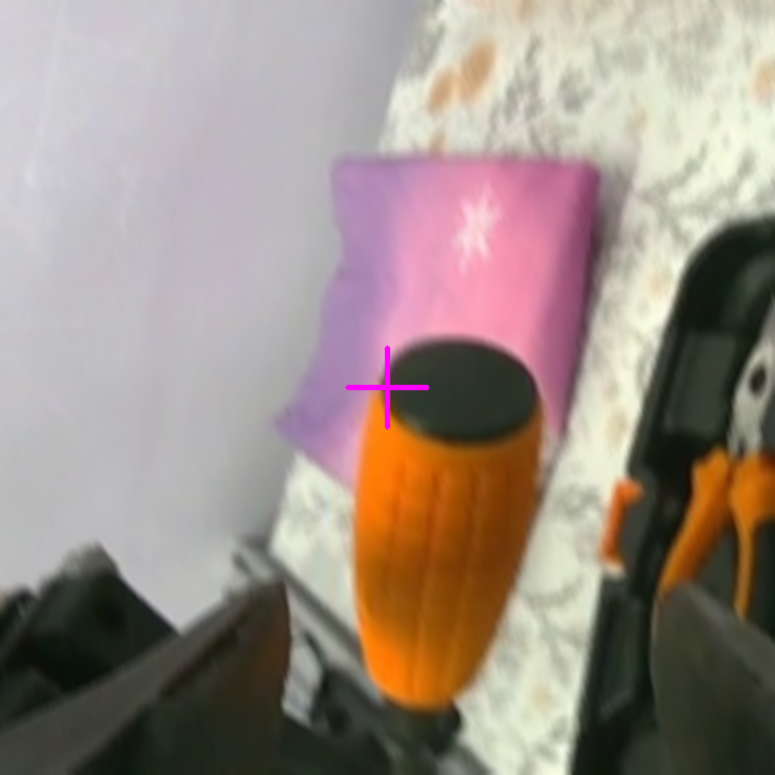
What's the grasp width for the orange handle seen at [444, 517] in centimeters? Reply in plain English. In reality, the orange handle seen at [444, 517] is 2.6cm wide.
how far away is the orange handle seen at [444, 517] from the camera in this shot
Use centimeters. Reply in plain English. Looking through the camera, the orange handle seen at [444, 517] is about 14.2cm away.
